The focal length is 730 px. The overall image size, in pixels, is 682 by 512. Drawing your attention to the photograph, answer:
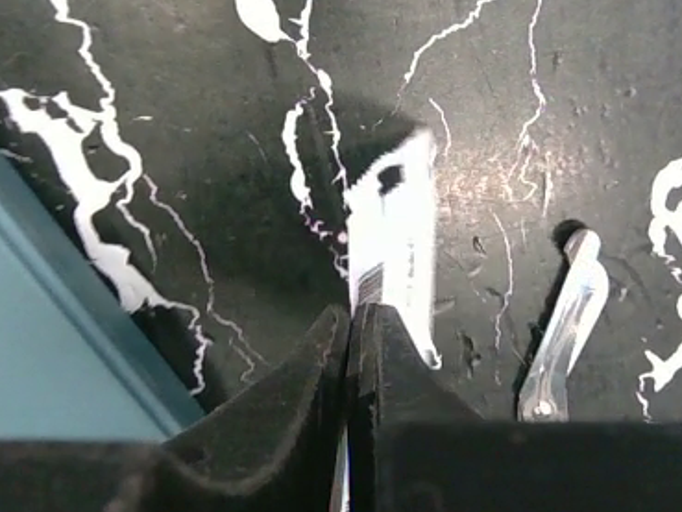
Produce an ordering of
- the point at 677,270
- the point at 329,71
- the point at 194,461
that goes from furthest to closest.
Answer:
the point at 677,270 → the point at 329,71 → the point at 194,461

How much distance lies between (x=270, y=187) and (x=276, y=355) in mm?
48

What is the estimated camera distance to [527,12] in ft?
0.572

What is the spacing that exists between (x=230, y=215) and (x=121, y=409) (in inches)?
2.49

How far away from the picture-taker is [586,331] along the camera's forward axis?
20.6 cm

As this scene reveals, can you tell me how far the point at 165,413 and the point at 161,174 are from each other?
5.8 centimetres

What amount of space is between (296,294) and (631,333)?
0.098 m

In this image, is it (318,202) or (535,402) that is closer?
(318,202)

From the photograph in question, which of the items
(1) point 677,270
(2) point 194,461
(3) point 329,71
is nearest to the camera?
(2) point 194,461

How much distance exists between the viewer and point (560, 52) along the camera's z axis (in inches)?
7.02

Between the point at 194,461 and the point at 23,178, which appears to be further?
the point at 23,178

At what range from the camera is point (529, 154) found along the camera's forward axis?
0.614 feet

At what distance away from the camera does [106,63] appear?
0.173 metres

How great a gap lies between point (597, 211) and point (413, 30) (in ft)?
0.232

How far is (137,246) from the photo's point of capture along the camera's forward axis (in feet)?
0.622

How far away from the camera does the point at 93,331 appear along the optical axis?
167mm

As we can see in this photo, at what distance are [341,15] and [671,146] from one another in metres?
0.095

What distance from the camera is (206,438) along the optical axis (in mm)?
81

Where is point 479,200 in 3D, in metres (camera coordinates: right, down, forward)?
(0.037, -0.015, 0.191)

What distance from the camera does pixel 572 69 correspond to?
0.590 ft

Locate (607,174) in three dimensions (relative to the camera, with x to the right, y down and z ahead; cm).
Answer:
(7.2, -2.2, 19.1)

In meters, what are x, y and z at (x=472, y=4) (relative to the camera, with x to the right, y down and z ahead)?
(0.032, -0.061, 0.173)
